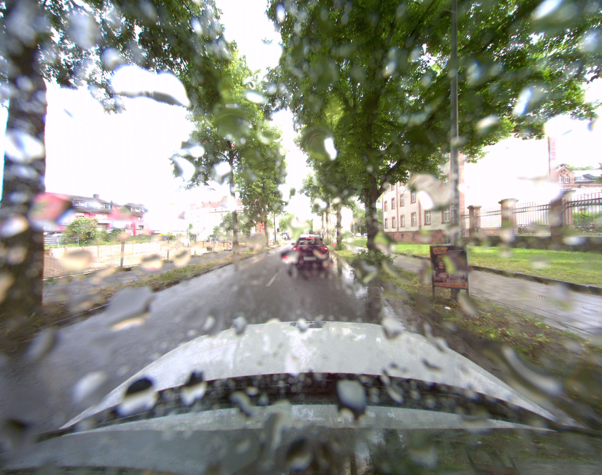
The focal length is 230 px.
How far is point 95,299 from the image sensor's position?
18.3ft

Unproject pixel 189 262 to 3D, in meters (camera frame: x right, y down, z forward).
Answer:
(-7.19, 1.61, 14.01)

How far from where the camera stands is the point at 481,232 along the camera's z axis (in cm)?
2038

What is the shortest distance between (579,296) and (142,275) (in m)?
13.1

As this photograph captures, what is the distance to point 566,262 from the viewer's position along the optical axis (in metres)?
8.42

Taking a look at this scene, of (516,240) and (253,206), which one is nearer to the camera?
(516,240)

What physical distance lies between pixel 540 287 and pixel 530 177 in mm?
24584

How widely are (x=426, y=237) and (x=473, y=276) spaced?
79.2 ft

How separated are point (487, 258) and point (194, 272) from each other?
42.4 ft

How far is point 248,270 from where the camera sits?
10.6 m

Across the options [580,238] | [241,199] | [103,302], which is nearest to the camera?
[103,302]

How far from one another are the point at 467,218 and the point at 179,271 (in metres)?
25.2

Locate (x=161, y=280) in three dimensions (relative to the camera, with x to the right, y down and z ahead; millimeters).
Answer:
(-5027, 1533, 7880)

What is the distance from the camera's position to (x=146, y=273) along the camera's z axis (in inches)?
383

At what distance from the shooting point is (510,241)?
55.6ft

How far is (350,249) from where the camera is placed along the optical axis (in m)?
23.1

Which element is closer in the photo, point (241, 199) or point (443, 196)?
point (443, 196)

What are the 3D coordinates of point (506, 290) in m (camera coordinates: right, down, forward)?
(4.87, 1.29, 5.45)

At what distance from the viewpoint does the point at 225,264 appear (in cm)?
1299

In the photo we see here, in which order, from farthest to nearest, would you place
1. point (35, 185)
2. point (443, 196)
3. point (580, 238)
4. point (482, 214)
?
point (443, 196) > point (482, 214) > point (580, 238) > point (35, 185)

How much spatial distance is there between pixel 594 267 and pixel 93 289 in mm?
15310

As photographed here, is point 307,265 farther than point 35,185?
Yes

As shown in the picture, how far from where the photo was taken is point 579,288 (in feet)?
17.2
